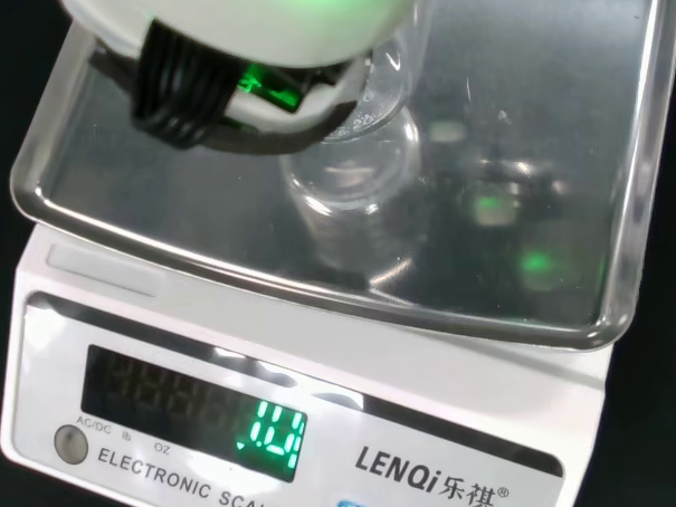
Query: How much distance separates the camera from point x=568, y=365 in inches? A rough figure will do. Number only.
Result: 8
Query: Where in the image do you see a lit green display, and how far from the camera (in inches)?
Result: x=270, y=441, 9 inches
